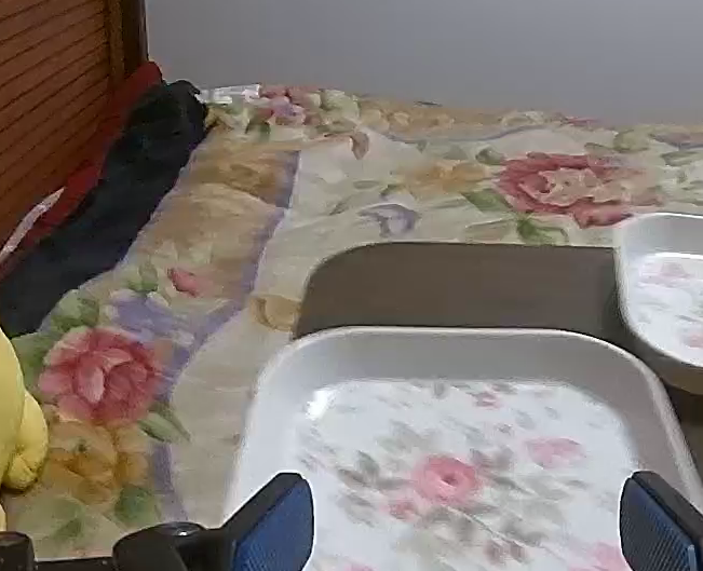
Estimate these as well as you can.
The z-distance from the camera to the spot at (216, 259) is 89.6 cm.
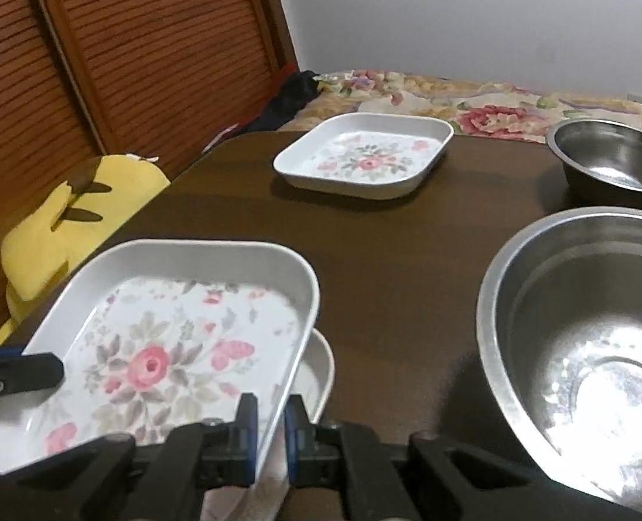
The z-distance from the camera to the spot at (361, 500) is 6.2 cm.
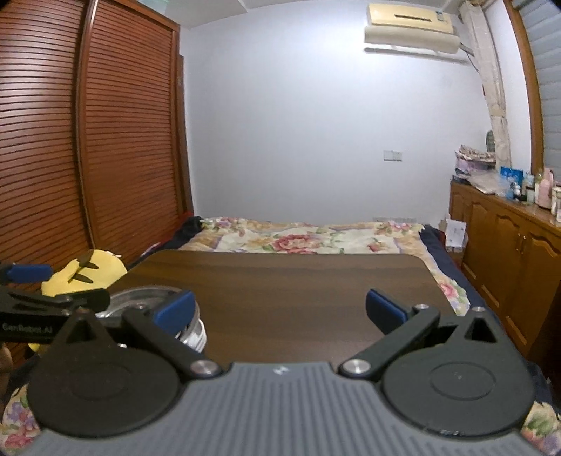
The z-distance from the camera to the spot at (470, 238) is 155.1 cm.
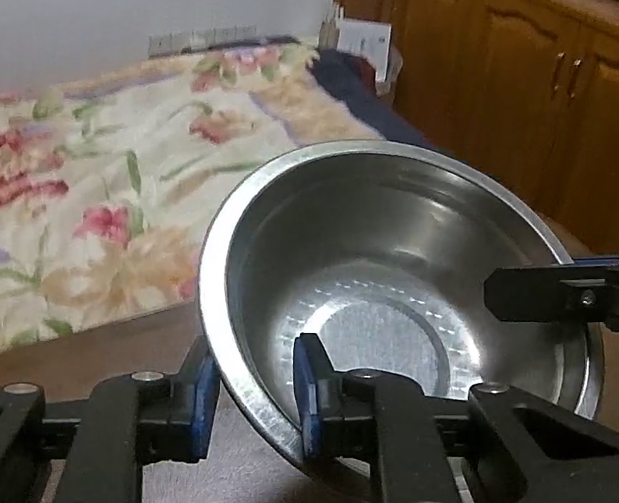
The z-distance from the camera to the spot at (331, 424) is 10.2 cm.
